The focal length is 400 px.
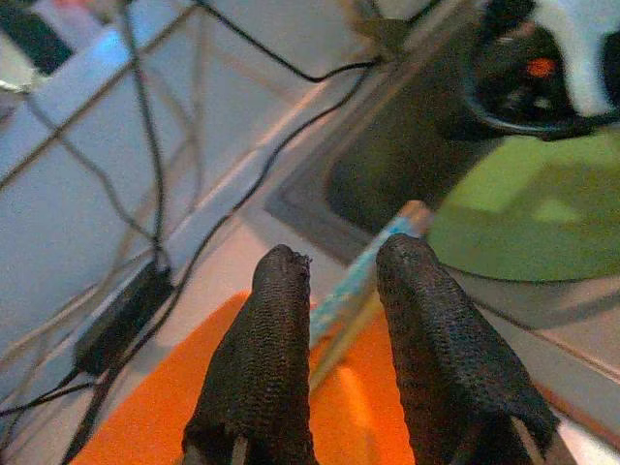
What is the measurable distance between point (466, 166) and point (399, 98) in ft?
0.365

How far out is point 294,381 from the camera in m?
0.064

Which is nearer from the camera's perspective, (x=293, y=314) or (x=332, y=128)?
(x=293, y=314)

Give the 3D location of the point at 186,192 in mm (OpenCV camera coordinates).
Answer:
(-154, -55, 474)

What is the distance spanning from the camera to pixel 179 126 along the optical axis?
43.5cm

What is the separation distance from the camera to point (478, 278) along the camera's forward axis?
209 mm

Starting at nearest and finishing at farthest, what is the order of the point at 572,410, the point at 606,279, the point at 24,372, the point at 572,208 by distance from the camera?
the point at 572,410 → the point at 606,279 → the point at 572,208 → the point at 24,372

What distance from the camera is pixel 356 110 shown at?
0.467 metres

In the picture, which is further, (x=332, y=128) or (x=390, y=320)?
(x=332, y=128)

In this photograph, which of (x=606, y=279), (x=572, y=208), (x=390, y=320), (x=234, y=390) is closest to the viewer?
(x=234, y=390)

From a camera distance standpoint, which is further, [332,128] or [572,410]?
[332,128]

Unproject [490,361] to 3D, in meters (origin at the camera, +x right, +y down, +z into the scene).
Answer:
(0.028, 0.019, 0.060)

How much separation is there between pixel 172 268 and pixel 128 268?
0.051m

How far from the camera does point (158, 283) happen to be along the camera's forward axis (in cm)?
44.3

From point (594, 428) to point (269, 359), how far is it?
5.57 inches

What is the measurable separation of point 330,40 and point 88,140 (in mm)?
314

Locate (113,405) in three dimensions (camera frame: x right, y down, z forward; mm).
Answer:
(-186, 157, 363)

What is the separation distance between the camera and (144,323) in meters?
0.435

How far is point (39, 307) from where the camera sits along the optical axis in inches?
17.13

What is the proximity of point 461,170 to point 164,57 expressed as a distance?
13.80 inches

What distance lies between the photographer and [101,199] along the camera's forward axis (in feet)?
1.388

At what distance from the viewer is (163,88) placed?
1.355ft

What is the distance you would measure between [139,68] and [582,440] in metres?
0.437
